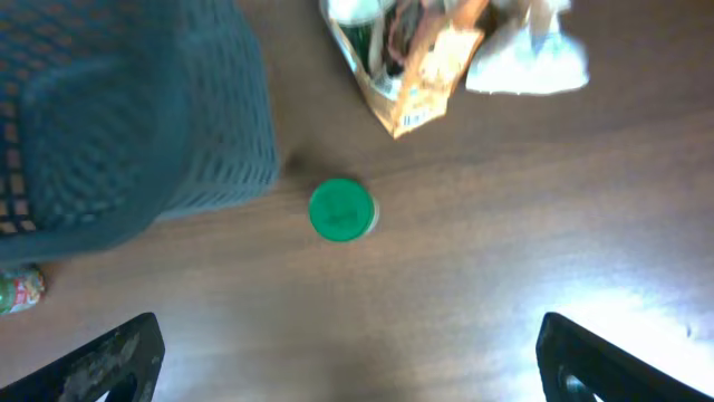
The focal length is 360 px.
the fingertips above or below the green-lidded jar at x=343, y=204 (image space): below
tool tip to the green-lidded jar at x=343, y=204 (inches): 10.9
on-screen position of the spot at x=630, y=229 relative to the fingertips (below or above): above
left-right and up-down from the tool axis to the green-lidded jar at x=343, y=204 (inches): 0.5 to the left, then 3.4 down
